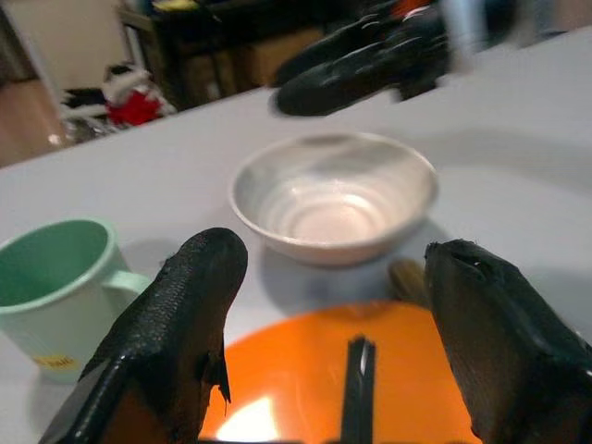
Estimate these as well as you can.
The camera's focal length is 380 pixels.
Is point 12,244 nearer than 400 mm to the camera or not?
Yep

Compute the depth of point 371,367 in camera coordinates.
232 mm

In terms of depth, which comes first from the camera: point 320,252 or point 359,426?
Point 359,426

What's the spatial distance between point 40,326 and point 320,252?
168 mm

Is distance camera to point 40,326 smaller than 400 mm?
Yep

Depth estimate for point 272,274, please.
318 mm

How far apart are point 371,367 and point 391,81 in real space, point to point?
166 mm

Could you estimate how far point 391,81 is from the camera?
190 mm

